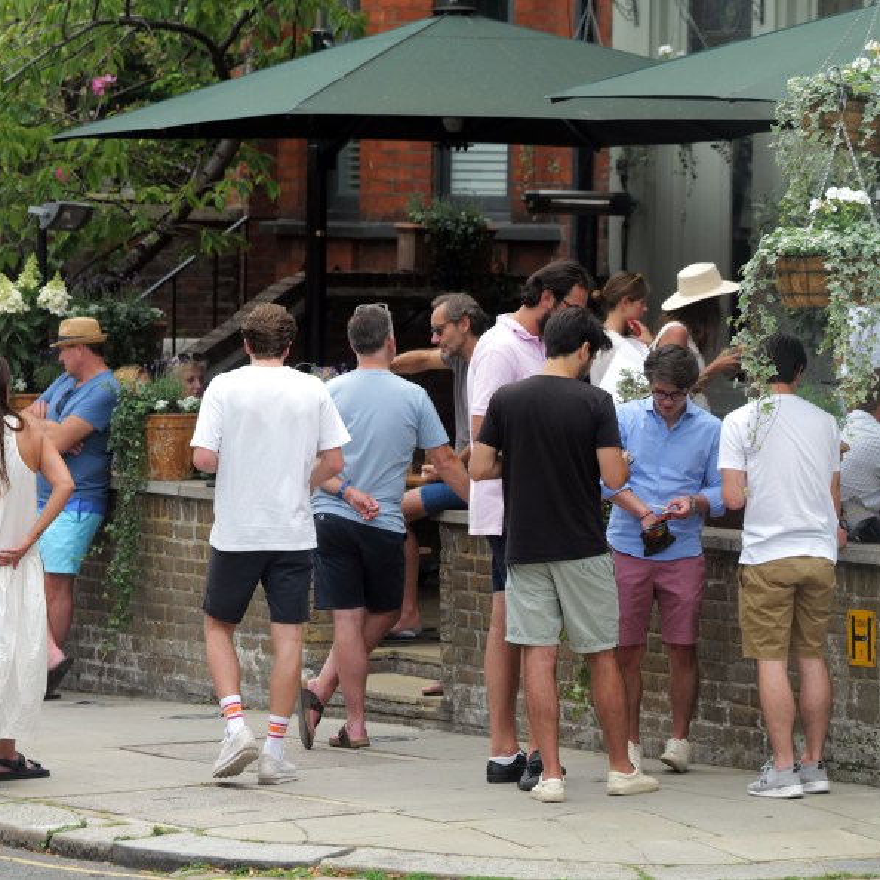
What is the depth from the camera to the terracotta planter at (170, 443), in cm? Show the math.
Edges: (170, 413), (170, 481)
Actual size parallel to the image plane ≈ 37.7 cm
Size in pixels = 481 - 413 = 68 px
Focal length ≈ 3780 px
Depth = focal length · actual size / size in pixels = 3780 · 37.7 / 68 = 2095.7 cm
